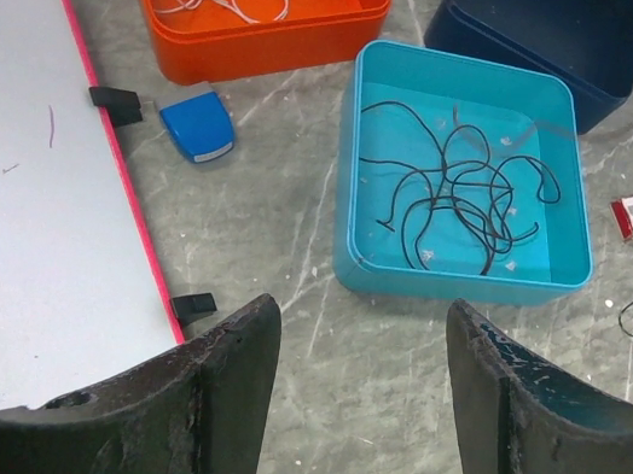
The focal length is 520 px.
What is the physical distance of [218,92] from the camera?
1.384 ft

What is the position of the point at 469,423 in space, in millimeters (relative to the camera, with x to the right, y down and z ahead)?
(32, 39, 104)

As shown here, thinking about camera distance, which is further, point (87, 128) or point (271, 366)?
point (87, 128)

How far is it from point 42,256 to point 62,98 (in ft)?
0.36

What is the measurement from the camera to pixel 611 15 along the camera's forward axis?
0.52 meters

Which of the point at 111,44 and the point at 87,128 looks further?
the point at 111,44

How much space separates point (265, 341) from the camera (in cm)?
12.8

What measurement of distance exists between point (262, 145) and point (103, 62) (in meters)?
0.13

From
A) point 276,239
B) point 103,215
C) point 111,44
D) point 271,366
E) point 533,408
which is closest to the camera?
point 533,408

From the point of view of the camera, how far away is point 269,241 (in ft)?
1.28

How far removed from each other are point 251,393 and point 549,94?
1.329 ft

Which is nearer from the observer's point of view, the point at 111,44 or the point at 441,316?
the point at 441,316

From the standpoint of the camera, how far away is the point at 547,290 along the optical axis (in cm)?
35.3

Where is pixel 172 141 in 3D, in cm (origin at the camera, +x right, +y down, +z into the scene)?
(-10.4, -7.0, 39.9)

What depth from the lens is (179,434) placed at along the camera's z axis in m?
0.08

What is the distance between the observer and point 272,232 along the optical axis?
391 millimetres

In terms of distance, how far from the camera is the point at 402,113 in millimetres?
440

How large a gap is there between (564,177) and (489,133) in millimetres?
79

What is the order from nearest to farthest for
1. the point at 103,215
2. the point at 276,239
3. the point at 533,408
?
the point at 533,408 → the point at 103,215 → the point at 276,239

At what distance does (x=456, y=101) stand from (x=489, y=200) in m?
0.10

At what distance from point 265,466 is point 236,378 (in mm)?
264

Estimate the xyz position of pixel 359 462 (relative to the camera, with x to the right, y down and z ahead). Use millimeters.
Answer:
(29, 152, 348)

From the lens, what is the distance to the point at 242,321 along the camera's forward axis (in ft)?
0.39
